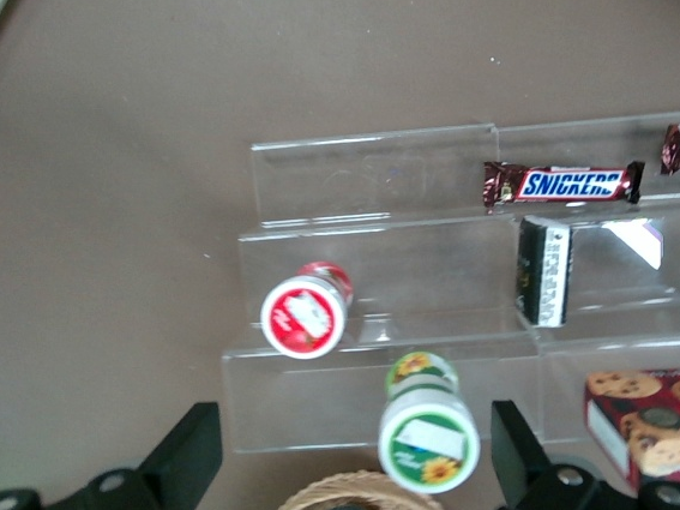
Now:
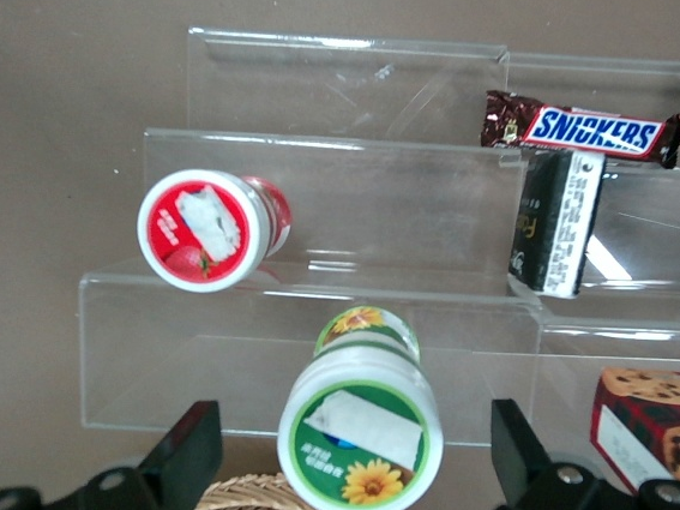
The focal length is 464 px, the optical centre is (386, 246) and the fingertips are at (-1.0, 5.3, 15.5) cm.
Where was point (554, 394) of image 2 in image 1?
[558, 392]
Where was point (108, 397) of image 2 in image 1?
[249, 431]
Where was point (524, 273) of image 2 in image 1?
[525, 310]
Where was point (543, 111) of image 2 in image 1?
[529, 174]
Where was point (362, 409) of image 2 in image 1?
[427, 429]
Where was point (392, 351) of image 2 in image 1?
[440, 388]
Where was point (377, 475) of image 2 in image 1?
[441, 465]
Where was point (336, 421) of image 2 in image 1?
[413, 437]
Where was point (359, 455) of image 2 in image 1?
[428, 455]
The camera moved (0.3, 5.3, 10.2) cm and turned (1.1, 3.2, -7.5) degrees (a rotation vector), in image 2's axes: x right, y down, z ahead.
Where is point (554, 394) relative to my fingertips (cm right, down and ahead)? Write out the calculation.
Match in image 1: (558, 392)
Lens distortion: small
Without the rotation = (558, 392) rotated by (-1.1, -3.2, 7.5) degrees = (509, 418)
Parallax in x = 509 - 554 = -45 px
Pixels from centre = 509 - 386 = 123 px
Depth = (focal length * move right - pixels from centre * move ahead) / parallax = (464 * 0.3 - 123 * 10.2) / (-45) = (139.2 - 1254.6) / (-45) = -1115.4 / (-45) = 24.8 cm
Right of the camera = (x - centre x) * depth / focal length = (554 - 386) * 24.8 / 464 = 9.0 cm
Down from the camera = (y - centre y) * depth / focal length = (394 - 246) * 24.8 / 464 = 7.9 cm
From the fingertips = (right, down, depth) - fingertips = (9.0, 7.9, 24.8) - (-1.0, 5.3, 15.5) = (10.0, 2.6, 9.3) cm
Would the fingertips close on that exact spot? no
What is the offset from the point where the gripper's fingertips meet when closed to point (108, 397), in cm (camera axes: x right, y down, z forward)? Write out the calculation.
Match in image 1: (249, 431)
Lens distortion: small
Without the rotation = (249, 431) rotated by (-1.1, -3.2, 7.5) degrees = (195, 423)
Parallax in x = 195 - 108 = 87 px
Pixels from centre = 195 - 386 = -191 px
Depth = (focal length * move right - pixels from centre * move ahead) / parallax = (464 * 0.3 - (-191) * 10.2) / 87 = (139.2 - (-1948.2)) / 87 = 2087.4 / 87 = 24.0 cm
Right of the camera: about -14.6 cm
Down from the camera: about 7.9 cm
From the fingertips = (right, down, depth) - fingertips = (-14.6, 7.9, 24.0) - (-1.0, 5.3, 15.5) = (-13.6, 2.6, 8.5) cm
Would the fingertips close on that exact spot? no
